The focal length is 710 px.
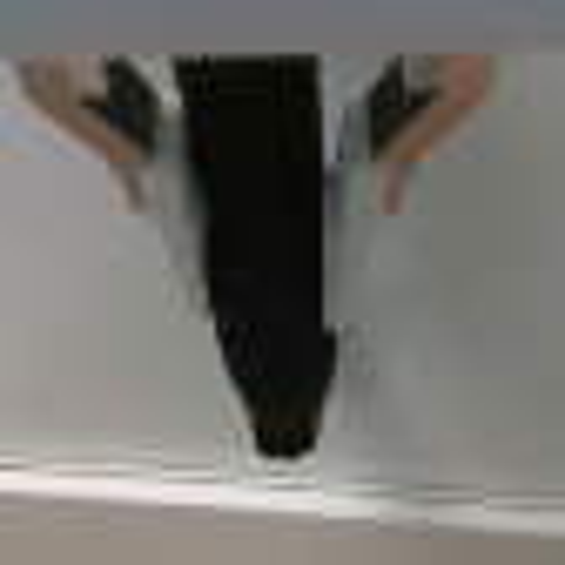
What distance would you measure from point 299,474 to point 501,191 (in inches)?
6.09

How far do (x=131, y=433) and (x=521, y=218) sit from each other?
18.9cm

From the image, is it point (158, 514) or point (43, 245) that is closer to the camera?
point (43, 245)

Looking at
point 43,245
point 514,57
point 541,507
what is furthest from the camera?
point 541,507

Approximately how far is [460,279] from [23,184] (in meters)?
0.159

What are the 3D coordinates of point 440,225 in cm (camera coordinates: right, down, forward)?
(5.3, -2.0, 24.6)

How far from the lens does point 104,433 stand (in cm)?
31.9

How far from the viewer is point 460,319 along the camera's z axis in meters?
0.268

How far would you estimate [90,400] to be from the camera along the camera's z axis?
30.8 cm

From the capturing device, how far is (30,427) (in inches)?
12.72

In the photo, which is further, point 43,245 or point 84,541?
point 84,541

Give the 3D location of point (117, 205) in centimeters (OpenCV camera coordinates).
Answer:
(-6.1, -2.8, 25.0)

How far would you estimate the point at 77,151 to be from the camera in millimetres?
239

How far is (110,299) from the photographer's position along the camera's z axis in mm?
274

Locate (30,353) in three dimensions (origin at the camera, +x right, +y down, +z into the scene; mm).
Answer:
(-108, 29, 297)

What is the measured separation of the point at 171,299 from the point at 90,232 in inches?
1.53

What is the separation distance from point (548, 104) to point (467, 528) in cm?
18.4

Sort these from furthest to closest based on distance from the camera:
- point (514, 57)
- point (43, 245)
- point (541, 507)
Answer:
point (541, 507) → point (43, 245) → point (514, 57)

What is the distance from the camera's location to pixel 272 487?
31.4cm

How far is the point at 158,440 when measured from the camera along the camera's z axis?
0.316 meters

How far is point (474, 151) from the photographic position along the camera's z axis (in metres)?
0.230

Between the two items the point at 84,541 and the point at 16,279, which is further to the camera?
the point at 84,541

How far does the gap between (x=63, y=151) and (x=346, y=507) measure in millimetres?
189
